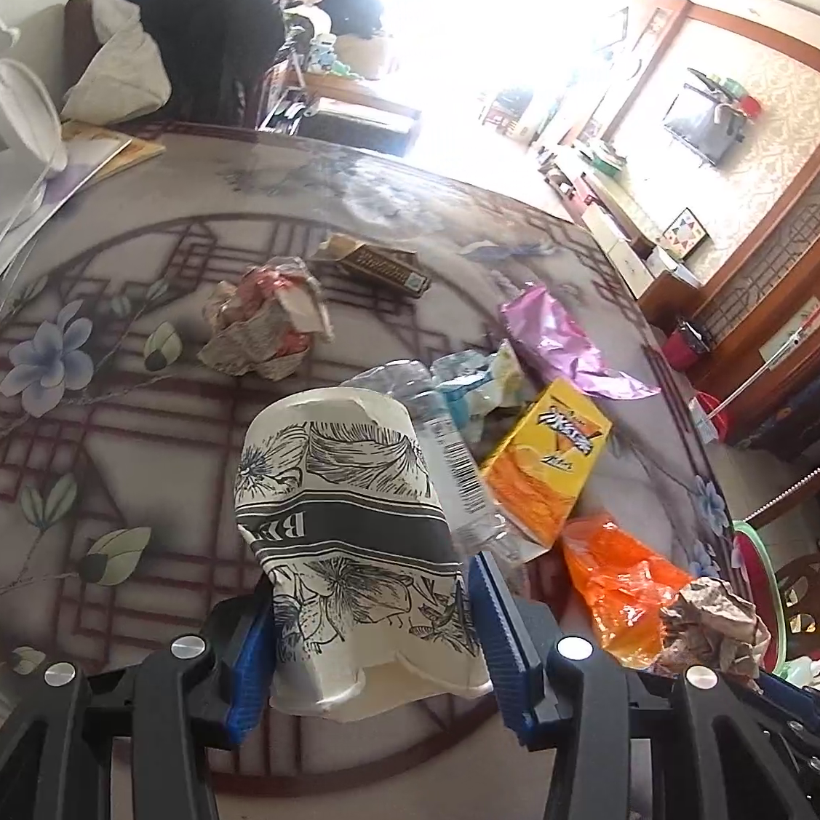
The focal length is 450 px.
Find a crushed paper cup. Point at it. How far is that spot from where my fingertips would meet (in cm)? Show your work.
Where the fingertips would meet: at (381, 570), depth ≈ 13.1 cm
Crushed paper cup: at (346, 537), depth ≈ 10.0 cm
Ahead = object depth − fingertip depth = 10.0 − 13.1 = -3.1 cm
Right of the fingertips ≈ -0.8 cm
Down from the fingertips ≈ -1.6 cm
Straight-line distance = √(ahead² + right² + down²) = √((-3.1)² + (-0.8)² + (-1.6)²) = 3.6 cm
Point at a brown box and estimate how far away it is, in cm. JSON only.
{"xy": [374, 265], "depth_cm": 32.1}
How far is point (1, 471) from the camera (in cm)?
18.0
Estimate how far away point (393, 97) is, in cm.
143.9
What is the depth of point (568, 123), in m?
3.170
